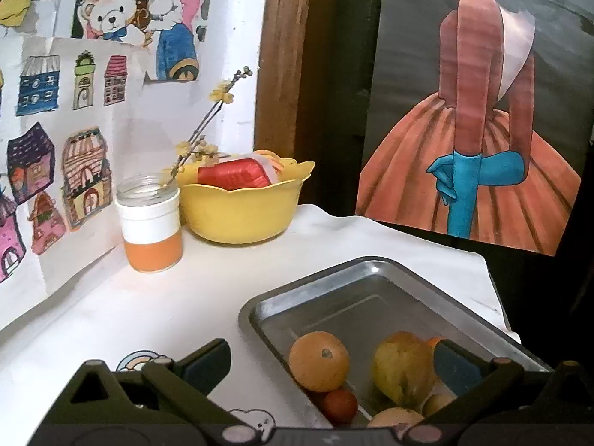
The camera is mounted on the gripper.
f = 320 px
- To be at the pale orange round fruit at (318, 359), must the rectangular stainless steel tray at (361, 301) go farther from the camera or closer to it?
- Closer.
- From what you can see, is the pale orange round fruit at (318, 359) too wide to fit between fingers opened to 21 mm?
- Yes.
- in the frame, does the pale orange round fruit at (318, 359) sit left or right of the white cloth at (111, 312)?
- Right.
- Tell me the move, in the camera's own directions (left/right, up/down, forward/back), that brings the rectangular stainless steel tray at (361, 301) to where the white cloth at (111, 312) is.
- Left by 270 mm / down by 12 mm / back by 66 mm.
